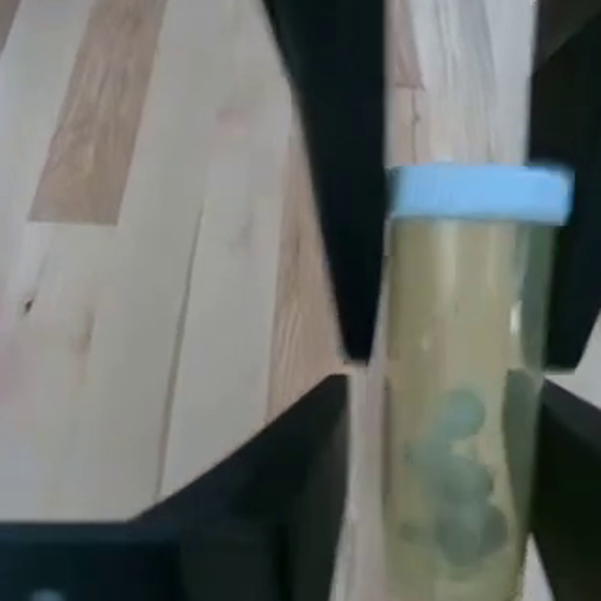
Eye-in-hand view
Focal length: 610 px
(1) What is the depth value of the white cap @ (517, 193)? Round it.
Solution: about 0.07 meters
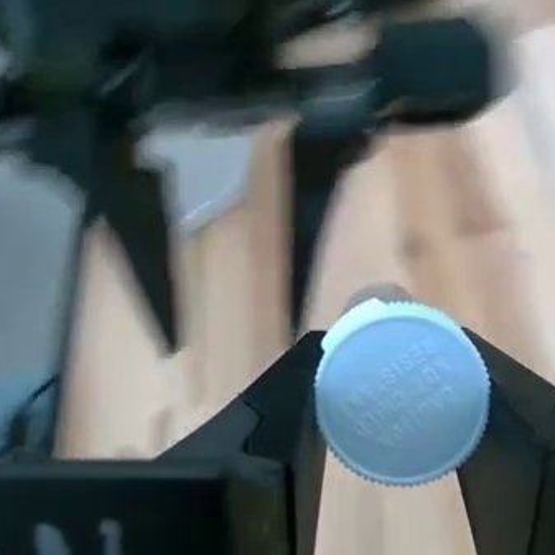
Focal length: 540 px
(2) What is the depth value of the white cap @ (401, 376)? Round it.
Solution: about 0.08 meters
